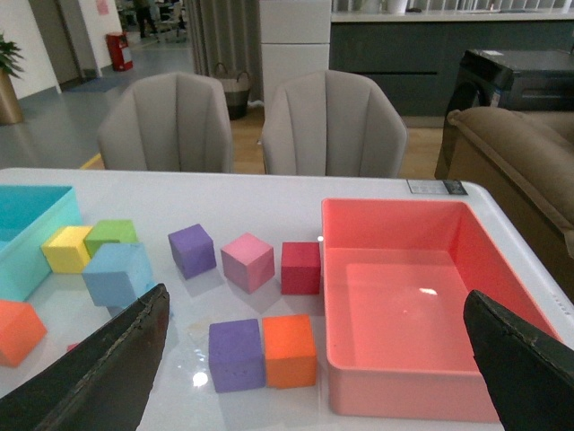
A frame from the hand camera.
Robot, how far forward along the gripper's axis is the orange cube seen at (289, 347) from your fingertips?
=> Approx. 0.205 metres.
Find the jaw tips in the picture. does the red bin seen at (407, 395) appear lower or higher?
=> The red bin seen at (407, 395) is lower in the picture.
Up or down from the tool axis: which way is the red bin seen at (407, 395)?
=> In the gripper frame, the vertical direction toward the red bin seen at (407, 395) is down.
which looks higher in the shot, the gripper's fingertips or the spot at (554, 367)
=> The gripper's fingertips are higher in the shot.
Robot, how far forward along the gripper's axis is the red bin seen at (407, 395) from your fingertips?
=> Approx. 0.153 metres.
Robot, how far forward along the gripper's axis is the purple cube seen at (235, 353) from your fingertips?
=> Approx. 0.198 metres.
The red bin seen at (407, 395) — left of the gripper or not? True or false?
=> false
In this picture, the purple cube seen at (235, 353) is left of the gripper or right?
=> Looks like left.
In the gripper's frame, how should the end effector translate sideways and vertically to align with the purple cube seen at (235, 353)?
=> The gripper should go 0.068 metres to the left and 0.265 metres down.
